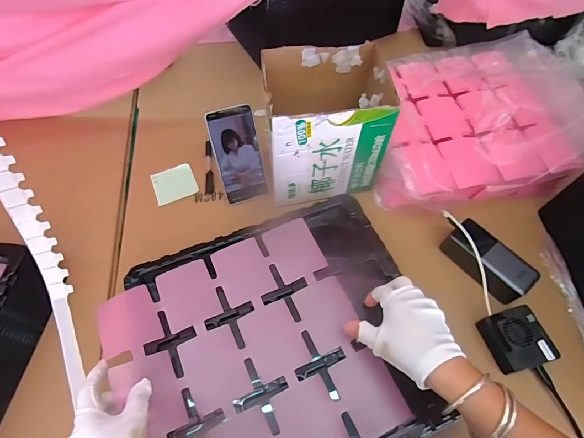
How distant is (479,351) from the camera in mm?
536

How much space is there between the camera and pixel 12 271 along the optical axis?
46.6 centimetres

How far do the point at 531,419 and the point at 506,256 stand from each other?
0.795 ft

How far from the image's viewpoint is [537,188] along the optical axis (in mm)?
683

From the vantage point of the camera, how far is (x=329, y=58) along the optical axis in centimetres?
56.1

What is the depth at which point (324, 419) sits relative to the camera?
1.394 ft

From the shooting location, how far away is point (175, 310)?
0.482 metres

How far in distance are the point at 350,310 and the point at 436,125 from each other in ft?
1.267

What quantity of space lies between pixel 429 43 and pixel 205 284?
79.7 centimetres

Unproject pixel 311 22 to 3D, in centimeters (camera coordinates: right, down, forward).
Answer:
(4.3, -43.9, 79.2)

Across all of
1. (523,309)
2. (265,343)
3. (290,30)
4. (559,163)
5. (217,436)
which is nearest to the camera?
(217,436)

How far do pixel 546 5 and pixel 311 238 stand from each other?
1.826ft

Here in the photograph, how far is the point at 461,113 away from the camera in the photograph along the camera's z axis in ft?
2.195

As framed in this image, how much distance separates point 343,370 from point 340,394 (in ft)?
0.090

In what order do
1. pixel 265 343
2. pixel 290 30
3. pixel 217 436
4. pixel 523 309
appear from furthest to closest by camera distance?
1. pixel 290 30
2. pixel 523 309
3. pixel 265 343
4. pixel 217 436

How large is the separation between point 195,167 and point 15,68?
31.2cm

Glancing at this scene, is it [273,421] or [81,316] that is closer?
[273,421]

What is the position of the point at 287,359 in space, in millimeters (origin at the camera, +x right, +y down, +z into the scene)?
(-6, 181, 459)

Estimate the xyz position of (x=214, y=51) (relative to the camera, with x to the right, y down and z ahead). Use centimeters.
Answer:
(-18.1, -39.4, 82.9)

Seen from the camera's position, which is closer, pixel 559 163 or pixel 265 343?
pixel 265 343

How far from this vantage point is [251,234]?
550 millimetres

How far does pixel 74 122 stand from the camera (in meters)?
0.684

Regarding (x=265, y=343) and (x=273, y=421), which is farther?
(x=265, y=343)
